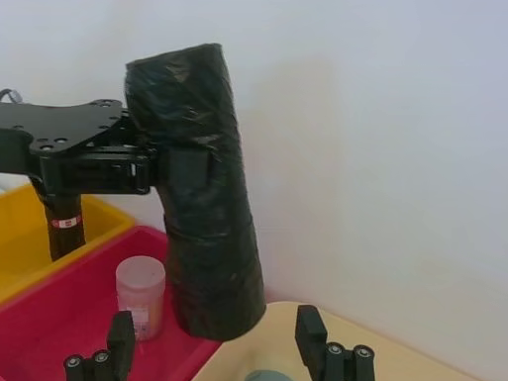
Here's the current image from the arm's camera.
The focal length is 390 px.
What's the actual width across the bag?
(A) 2 centimetres
(B) 4 centimetres
Answer: (B) 4 centimetres
